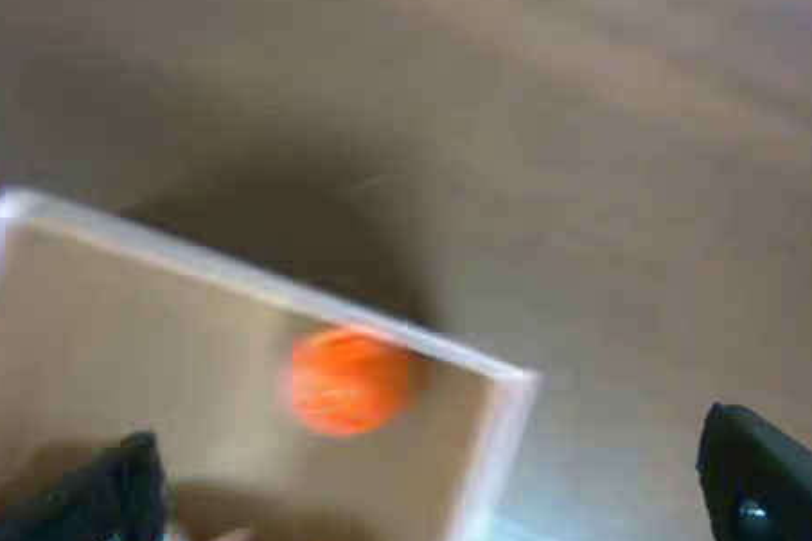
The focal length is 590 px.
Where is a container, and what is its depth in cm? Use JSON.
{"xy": [97, 333], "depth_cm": 27.7}
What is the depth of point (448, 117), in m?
0.311
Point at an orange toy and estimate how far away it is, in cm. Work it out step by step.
Position in the image: (354, 371)
Edge pixels: (290, 381), (415, 381)
Size in the image = 415 − 290 = 125 px
Physical size ≈ 5.9 cm
Depth = focal length × physical size / size in the image = 590 × 5.9 / 125 = 27.8 cm
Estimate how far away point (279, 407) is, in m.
0.291
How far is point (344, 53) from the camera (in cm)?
30.2
